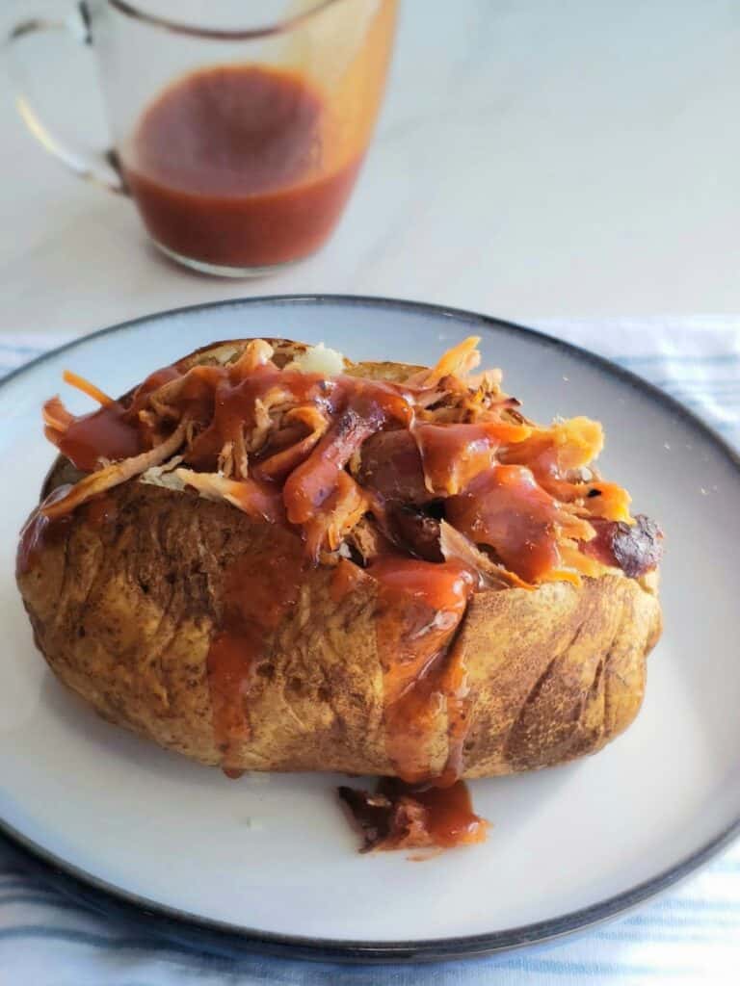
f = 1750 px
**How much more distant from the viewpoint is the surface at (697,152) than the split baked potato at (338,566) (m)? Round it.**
approximately 0.33 m

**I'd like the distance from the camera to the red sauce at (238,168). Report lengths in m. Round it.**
approximately 0.53 m

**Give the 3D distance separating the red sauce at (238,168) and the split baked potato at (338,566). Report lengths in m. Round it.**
approximately 0.20 m

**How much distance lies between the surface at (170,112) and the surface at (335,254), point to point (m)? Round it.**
approximately 0.10 m

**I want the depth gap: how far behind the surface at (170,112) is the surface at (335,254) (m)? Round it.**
approximately 0.08 m

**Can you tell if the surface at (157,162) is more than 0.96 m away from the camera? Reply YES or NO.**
NO

